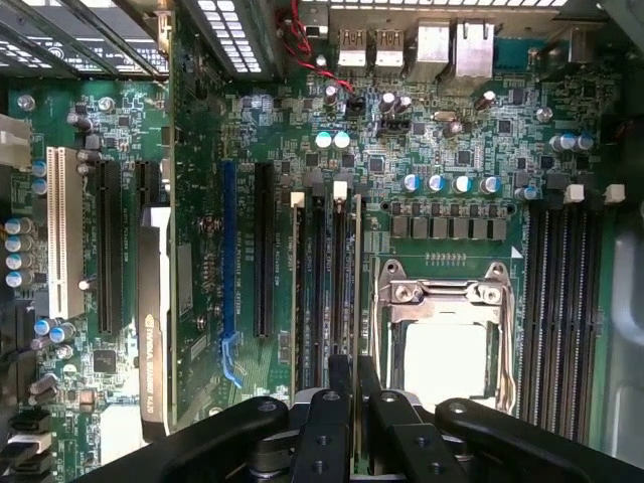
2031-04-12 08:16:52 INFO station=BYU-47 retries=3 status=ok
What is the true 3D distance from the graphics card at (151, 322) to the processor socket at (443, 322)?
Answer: 14.1 cm
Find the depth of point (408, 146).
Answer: 20.7 cm
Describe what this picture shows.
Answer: A black robot gripper reaches over a green computer motherboard fitted with expansion cards, slots and a metal-framed processor socket.
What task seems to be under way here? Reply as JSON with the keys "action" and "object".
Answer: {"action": "inserting or removing", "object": "memory module"}
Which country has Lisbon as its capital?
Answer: Portugal
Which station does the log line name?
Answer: BYU-47
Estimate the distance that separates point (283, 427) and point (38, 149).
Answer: 20.1 cm
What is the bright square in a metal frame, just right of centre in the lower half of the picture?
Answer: A CPU socket
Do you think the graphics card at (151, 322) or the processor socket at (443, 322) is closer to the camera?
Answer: the graphics card
